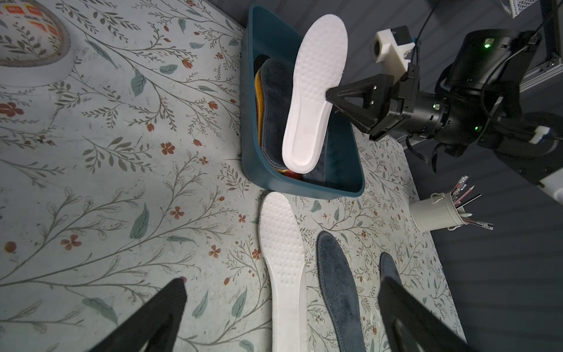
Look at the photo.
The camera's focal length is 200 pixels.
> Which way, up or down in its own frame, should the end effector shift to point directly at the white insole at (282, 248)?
down
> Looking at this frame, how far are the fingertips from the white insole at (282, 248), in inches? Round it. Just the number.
8
